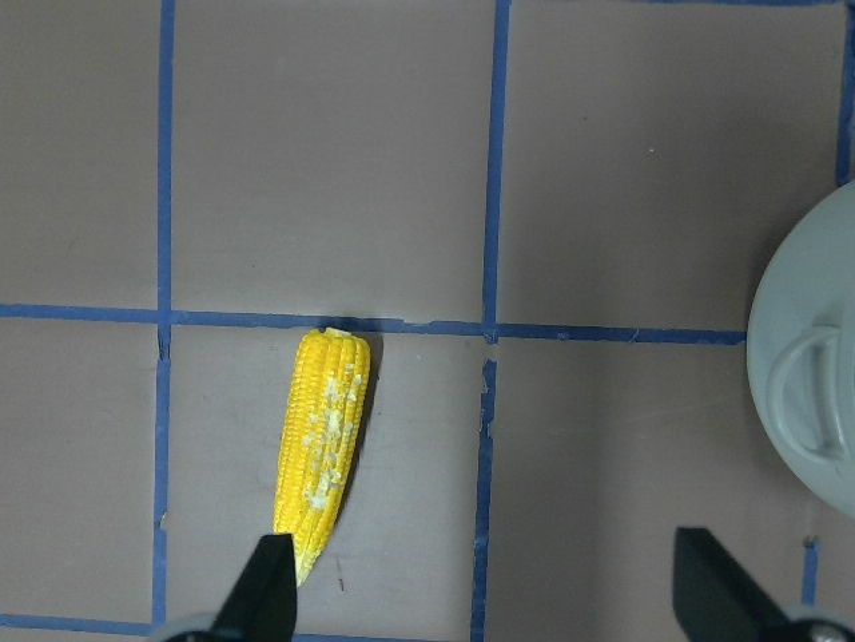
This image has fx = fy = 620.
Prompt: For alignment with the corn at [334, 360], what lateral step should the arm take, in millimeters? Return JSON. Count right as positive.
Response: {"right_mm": -76}

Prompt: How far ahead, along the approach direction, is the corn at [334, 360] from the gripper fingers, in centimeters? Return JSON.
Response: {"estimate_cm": 24.9}

